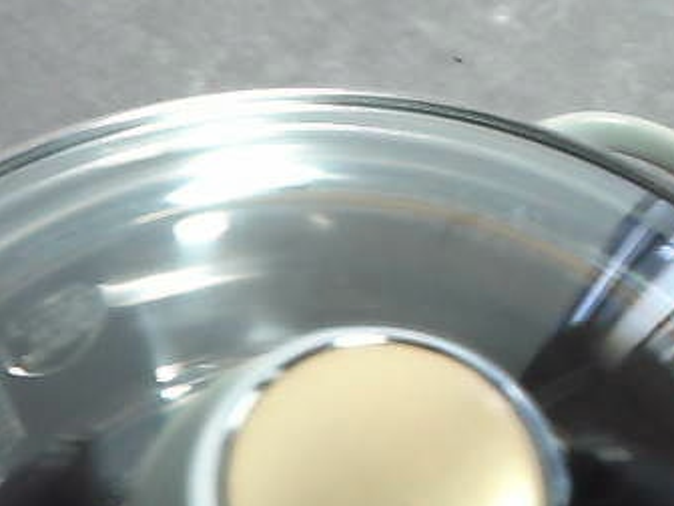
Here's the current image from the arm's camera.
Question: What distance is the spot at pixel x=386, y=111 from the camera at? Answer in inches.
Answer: 8.6 inches

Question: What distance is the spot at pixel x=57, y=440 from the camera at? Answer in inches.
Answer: 7.5 inches

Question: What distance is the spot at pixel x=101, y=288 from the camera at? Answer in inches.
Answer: 7.9 inches

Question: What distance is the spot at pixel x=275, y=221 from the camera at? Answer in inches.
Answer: 8.4 inches

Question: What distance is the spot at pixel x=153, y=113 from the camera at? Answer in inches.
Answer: 8.4 inches

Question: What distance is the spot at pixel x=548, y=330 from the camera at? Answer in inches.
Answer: 8.6 inches

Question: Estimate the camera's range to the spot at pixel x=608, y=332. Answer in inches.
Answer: 8.4 inches

